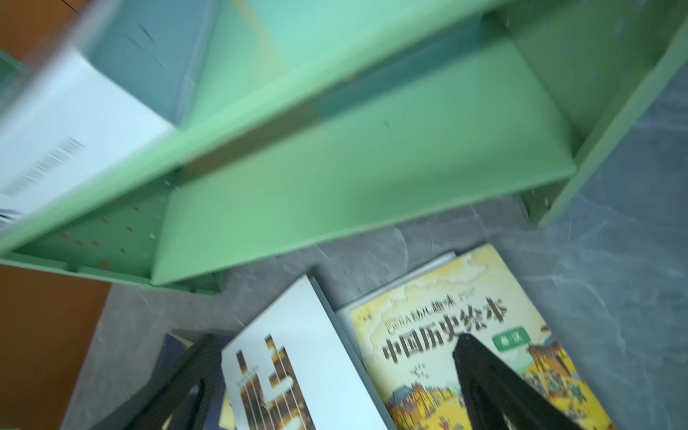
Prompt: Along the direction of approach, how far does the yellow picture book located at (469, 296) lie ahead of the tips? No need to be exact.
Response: 15 centimeters

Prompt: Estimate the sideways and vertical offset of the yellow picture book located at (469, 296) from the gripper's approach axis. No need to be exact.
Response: Right 15 centimeters, then down 12 centimeters

